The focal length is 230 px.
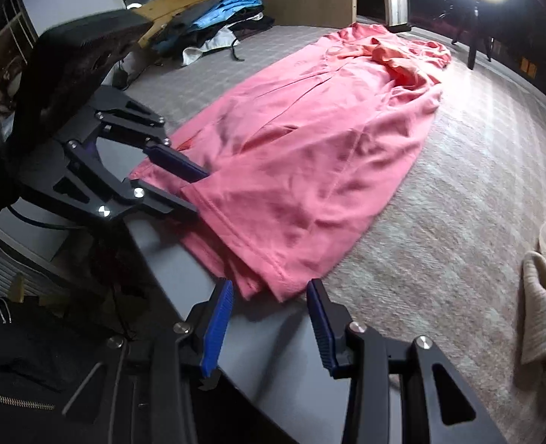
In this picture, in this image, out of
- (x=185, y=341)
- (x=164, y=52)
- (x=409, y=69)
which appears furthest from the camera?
(x=164, y=52)

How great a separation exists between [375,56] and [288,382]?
381 mm

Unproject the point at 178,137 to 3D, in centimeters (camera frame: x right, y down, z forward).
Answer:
(-10.1, -9.1, 22.3)

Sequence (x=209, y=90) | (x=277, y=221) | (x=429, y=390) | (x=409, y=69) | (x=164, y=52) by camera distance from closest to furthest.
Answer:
(x=429, y=390) → (x=277, y=221) → (x=409, y=69) → (x=209, y=90) → (x=164, y=52)

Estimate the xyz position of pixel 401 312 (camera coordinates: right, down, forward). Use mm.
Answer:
(73, 51, 109)

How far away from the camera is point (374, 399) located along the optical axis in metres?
0.04

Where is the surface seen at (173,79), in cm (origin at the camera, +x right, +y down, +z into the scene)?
(-19.4, -28.1, 36.3)

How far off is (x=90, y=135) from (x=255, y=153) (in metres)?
0.12

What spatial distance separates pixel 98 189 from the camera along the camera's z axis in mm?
103

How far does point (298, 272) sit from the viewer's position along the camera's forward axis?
0.13m

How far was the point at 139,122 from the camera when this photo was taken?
14.7 centimetres

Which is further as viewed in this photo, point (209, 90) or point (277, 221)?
point (209, 90)

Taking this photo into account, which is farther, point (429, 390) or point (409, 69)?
point (409, 69)

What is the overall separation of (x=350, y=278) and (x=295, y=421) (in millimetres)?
90

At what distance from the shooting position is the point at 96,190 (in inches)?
4.04

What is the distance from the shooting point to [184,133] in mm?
224

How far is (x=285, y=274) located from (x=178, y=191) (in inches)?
4.05

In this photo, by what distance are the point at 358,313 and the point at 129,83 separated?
0.71m

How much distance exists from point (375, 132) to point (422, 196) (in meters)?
0.07

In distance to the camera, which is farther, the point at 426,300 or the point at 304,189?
the point at 304,189

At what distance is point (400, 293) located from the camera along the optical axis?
115 millimetres

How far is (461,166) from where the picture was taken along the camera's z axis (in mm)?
146

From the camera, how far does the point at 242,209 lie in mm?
152
